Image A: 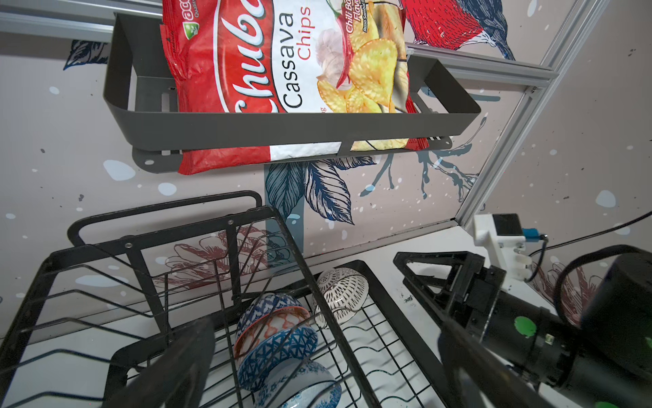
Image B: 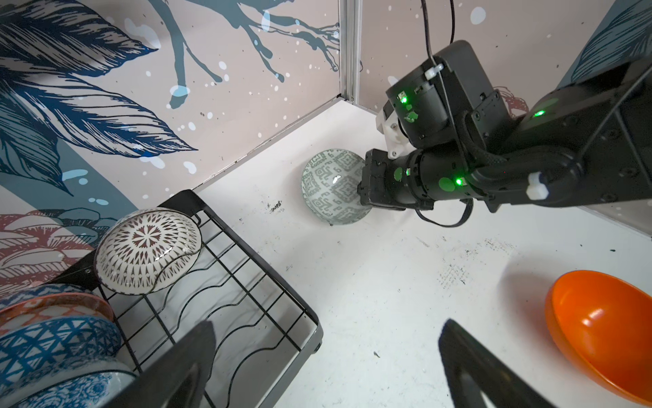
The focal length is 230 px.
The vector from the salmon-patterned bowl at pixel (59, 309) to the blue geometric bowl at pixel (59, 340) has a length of 1.2 in.
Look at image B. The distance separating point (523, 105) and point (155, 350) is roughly 25.8 in.
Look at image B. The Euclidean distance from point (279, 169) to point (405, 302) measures 12.6 in.
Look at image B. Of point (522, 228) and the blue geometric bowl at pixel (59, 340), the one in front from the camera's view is the blue geometric bowl at pixel (59, 340).
